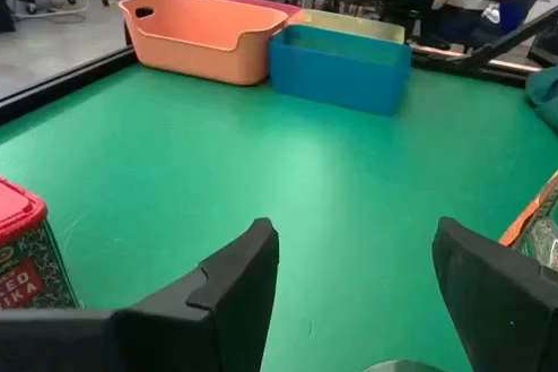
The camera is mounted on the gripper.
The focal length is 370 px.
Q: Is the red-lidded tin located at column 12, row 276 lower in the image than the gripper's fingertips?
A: Yes.
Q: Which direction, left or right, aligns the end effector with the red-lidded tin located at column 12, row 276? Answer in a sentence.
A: The red-lidded tin located at column 12, row 276 lies to the gripper's left.
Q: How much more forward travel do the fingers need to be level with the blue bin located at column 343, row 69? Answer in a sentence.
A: Measured along the approach axis, the fingertips are short of the blue bin located at column 343, row 69 by 15.8 inches.
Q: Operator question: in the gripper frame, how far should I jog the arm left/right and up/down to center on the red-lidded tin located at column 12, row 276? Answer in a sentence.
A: The in-plane displacement from the gripper axis to the red-lidded tin located at column 12, row 276 amounts to 5.9 inches to the left and 1.7 inches down.
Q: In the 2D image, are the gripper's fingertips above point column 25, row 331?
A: Yes.
